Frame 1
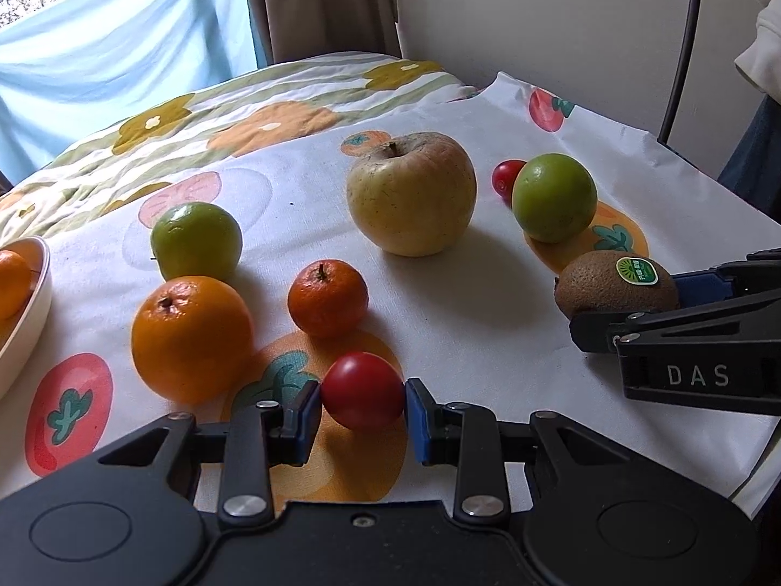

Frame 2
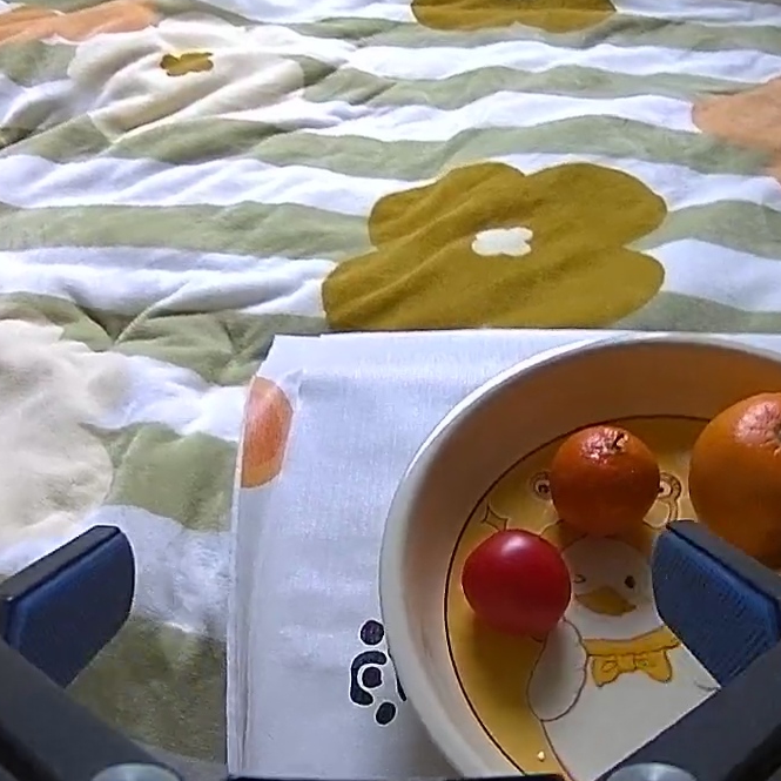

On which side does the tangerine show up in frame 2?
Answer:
right
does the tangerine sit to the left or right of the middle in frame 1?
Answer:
left
